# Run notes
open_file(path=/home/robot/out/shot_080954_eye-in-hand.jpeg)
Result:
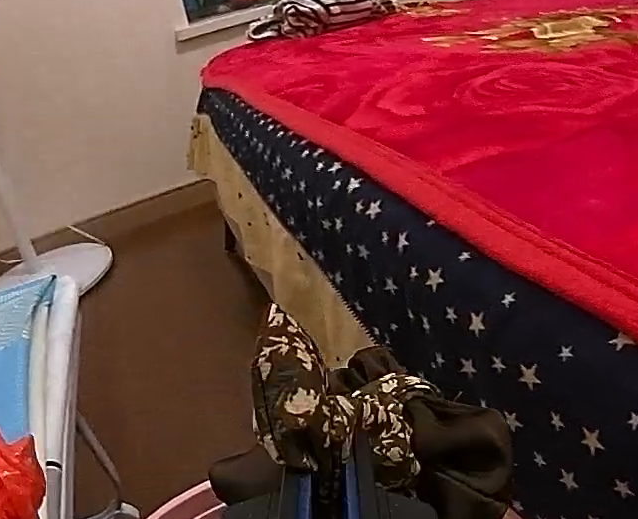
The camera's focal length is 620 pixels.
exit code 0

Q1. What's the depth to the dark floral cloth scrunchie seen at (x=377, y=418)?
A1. 12.0 cm

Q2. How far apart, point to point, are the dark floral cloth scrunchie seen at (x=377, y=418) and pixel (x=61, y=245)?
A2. 159.8 cm

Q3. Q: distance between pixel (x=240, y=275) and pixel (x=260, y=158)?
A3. 73.5 cm

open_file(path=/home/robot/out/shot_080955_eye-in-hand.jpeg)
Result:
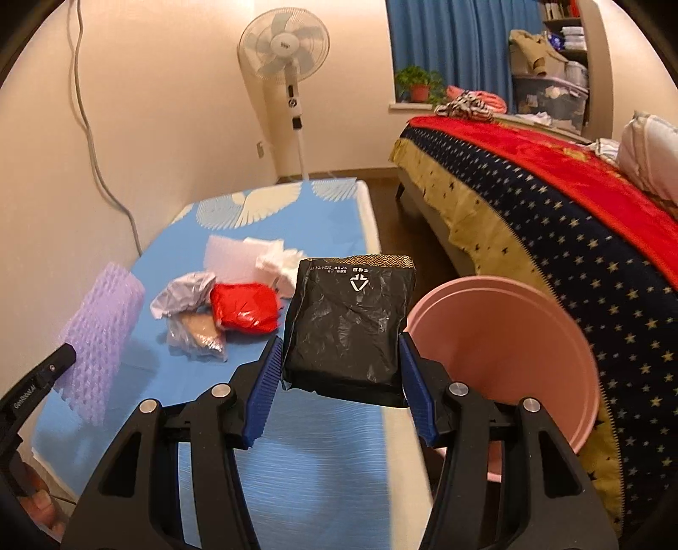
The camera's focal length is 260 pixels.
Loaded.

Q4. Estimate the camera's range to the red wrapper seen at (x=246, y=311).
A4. 24.7 cm

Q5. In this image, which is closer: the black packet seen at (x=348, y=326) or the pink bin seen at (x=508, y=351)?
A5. the black packet

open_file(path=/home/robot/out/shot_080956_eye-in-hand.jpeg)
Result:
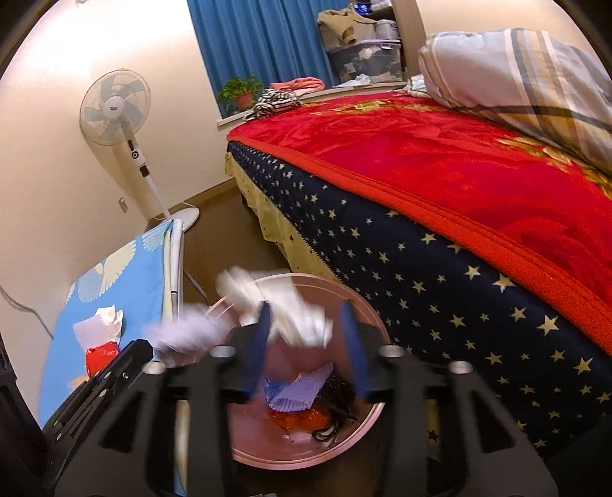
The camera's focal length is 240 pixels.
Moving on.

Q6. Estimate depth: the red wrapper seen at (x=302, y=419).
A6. 35.0 cm

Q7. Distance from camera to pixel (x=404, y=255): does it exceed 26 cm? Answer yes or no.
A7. no

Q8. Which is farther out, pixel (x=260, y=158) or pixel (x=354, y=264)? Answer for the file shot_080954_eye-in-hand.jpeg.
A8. pixel (x=260, y=158)

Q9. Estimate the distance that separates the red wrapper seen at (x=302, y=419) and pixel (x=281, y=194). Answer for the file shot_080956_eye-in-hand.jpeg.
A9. 40.1 cm

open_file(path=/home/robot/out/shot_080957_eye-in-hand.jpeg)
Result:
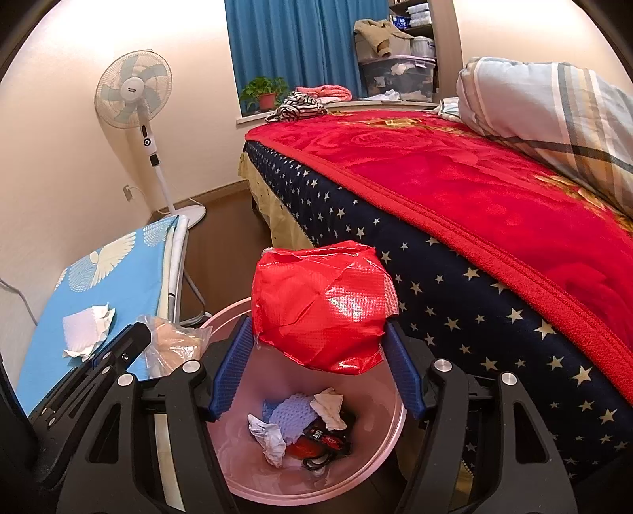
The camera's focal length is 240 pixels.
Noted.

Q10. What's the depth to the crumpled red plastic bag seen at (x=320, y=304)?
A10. 10.7 cm

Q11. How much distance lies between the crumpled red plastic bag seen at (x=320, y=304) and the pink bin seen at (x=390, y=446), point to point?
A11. 15.3 cm

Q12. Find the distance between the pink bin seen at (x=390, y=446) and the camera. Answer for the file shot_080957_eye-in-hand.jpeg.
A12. 15.0 cm

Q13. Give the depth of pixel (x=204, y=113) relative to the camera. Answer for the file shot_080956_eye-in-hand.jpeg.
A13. 124.3 cm

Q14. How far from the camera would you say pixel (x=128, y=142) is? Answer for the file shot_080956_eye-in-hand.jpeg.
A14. 94.4 cm

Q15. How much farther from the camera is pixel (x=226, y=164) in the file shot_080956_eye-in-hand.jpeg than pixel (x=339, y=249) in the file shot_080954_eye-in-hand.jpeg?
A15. 71.2 cm

